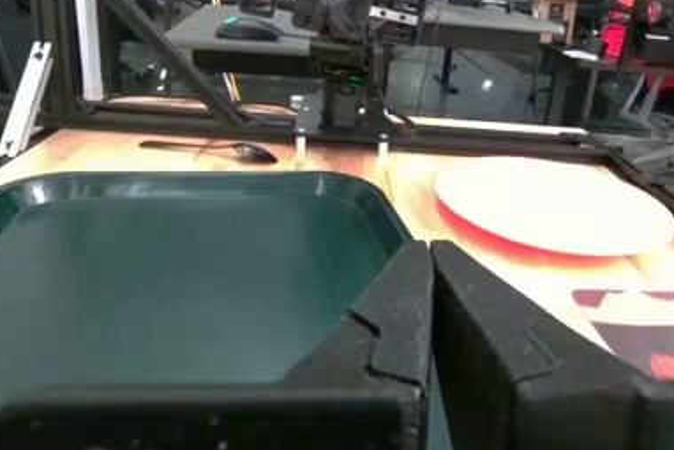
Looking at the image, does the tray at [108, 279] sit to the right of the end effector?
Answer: no
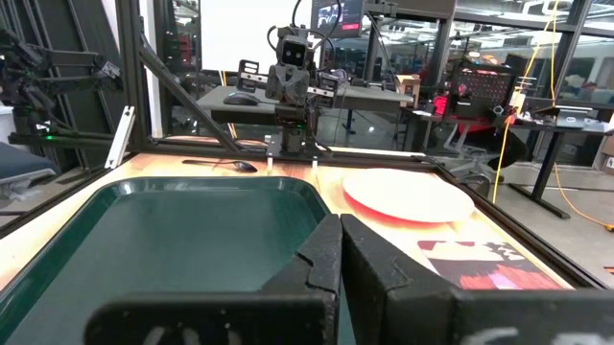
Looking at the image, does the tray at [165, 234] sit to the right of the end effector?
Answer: no
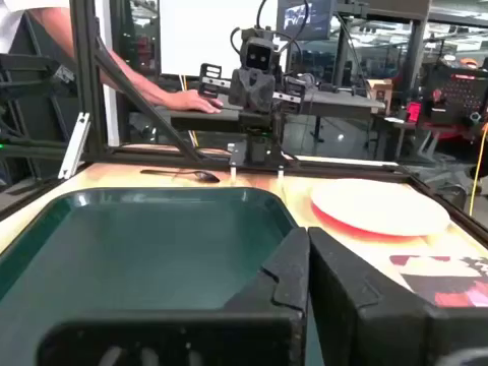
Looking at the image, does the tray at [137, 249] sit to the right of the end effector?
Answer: no
